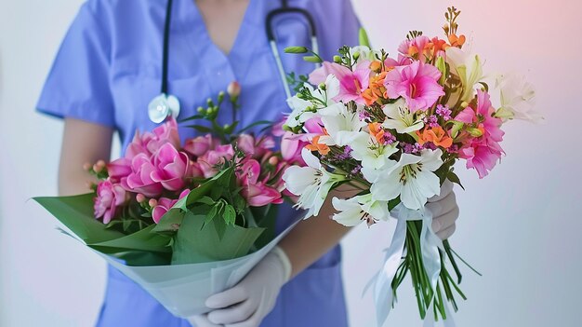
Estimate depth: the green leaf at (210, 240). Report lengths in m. Approximately 1.27 metres
